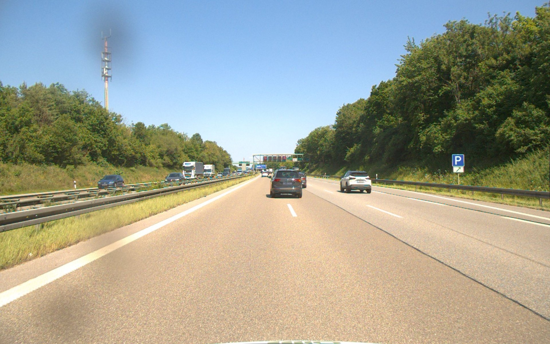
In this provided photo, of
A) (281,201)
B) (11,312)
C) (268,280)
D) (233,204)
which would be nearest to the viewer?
(11,312)

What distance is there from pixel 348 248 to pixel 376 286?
3.01m

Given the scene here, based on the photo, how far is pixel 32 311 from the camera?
194 inches

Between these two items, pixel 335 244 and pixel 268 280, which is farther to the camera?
pixel 335 244

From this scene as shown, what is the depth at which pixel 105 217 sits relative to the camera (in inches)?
463

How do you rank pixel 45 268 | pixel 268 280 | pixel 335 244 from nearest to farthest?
pixel 268 280, pixel 45 268, pixel 335 244

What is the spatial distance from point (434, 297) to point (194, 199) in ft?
61.9

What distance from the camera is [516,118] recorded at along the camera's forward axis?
118 ft

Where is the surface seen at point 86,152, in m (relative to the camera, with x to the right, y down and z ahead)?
(-33.16, -2.70, 79.52)

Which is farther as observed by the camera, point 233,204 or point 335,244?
point 233,204

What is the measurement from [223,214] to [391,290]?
10530 millimetres

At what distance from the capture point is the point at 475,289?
6134 mm

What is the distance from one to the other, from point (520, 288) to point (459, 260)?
1974 millimetres

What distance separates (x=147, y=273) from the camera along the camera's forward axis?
6.81 metres

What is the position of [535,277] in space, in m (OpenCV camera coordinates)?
(3.81, 1.53, 6.89)

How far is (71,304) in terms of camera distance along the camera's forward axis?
17.0ft

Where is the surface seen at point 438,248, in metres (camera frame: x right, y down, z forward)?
(3.25, 1.53, 9.44)

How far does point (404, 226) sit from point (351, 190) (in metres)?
20.2

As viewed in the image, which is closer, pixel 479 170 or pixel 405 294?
pixel 405 294

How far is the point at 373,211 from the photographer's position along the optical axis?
18003 millimetres

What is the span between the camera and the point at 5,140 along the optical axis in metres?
55.7

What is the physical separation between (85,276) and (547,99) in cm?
3675

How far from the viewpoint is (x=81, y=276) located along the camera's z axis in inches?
257
